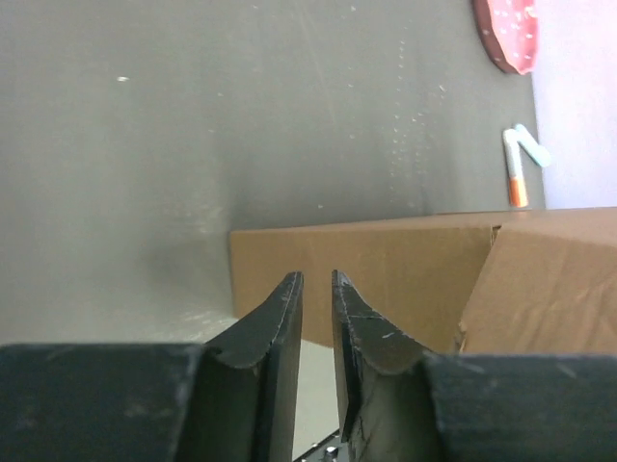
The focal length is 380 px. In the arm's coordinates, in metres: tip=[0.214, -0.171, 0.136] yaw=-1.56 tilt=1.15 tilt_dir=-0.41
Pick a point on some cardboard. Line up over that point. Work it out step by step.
Cardboard: at (415, 269)
Spot straight below the gripper: (190, 278)
Offset right in the picture: about 0.030 m
Offset up in the picture: about 0.004 m
Picture right, in the arm's axes = (cos(yaw), sin(yaw)) = (cos(-1.56), sin(-1.56)) = (0.011, -1.000)
Picture up, in the arm's axes = (-sin(yaw), cos(yaw)) = (1.000, 0.011)
Move = offset right * picture right + offset up * picture up = 0.030 * (0.011, -1.000) + 0.004 * (1.000, 0.011) = (0.004, -0.030) m
Goal = tip + move = (0.214, -0.171) + (0.004, -0.030) = (0.218, -0.201) m
Distance to move = sqrt(0.004^2 + (-0.030)^2) = 0.030 m
Lined up to begin with (within 0.02 m)? 0.030 >= 0.02, so no
